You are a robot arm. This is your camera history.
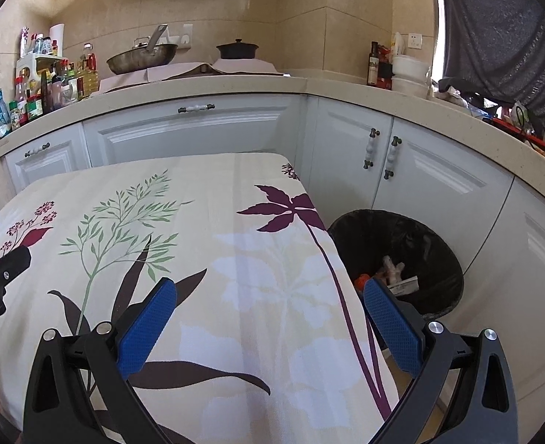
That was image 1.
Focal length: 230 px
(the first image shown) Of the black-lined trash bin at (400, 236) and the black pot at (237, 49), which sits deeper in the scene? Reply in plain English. Comparing the black pot at (237, 49) and the black-lined trash bin at (400, 236), the more distant object is the black pot.
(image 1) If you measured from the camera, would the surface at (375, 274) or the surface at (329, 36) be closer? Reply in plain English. Between the surface at (375, 274) and the surface at (329, 36), the one more in the foreground is the surface at (375, 274).
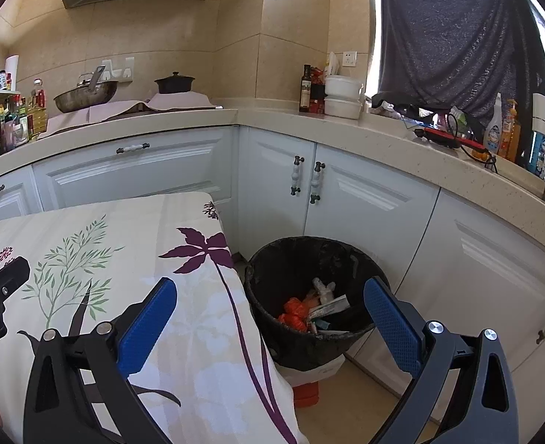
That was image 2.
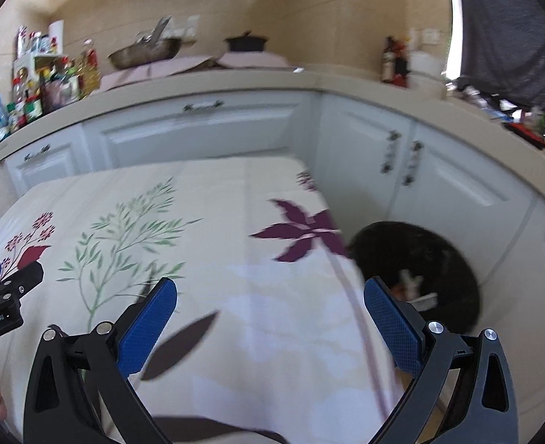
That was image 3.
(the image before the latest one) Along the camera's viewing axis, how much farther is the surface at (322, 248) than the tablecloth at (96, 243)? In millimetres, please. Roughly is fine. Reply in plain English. From the viewpoint, the surface at (322, 248) is farther than the tablecloth at (96, 243) by approximately 202 millimetres.
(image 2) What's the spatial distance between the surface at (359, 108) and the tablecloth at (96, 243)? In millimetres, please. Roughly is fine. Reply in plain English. Measured point to point, the surface at (359, 108) and the tablecloth at (96, 243) are 1055 millimetres apart.
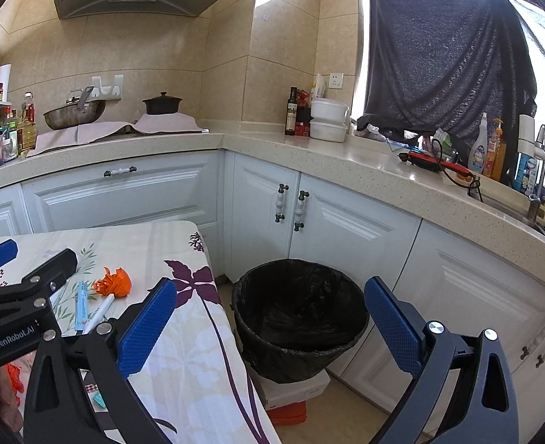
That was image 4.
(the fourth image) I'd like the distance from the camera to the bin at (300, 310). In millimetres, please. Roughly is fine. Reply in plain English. The bin at (300, 310) sits 527 millimetres from the camera.
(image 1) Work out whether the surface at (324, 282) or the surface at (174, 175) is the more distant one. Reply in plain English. Between the surface at (324, 282) and the surface at (174, 175), the greater distance from the camera belongs to the surface at (174, 175).
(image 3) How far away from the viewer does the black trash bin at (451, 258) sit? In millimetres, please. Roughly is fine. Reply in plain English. The black trash bin at (451, 258) lies at roughly 343 millimetres from the camera.
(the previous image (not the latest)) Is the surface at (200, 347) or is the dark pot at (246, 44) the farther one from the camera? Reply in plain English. Depth comparison of the surface at (200, 347) and the dark pot at (246, 44): the farther is the dark pot at (246, 44).
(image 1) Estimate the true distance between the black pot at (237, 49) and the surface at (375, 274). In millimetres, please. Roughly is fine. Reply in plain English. The direct distance between the black pot at (237, 49) and the surface at (375, 274) works out to 971 millimetres.
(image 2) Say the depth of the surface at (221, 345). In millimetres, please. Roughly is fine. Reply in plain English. Along the camera's viewing axis, the surface at (221, 345) is 196 millimetres out.
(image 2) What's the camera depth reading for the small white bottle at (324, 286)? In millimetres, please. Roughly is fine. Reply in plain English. The image puts the small white bottle at (324, 286) at a depth of 500 millimetres.
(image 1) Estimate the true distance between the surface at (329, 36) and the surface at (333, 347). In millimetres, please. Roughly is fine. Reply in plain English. The distance separating the surface at (329, 36) and the surface at (333, 347) is roughly 1039 millimetres.
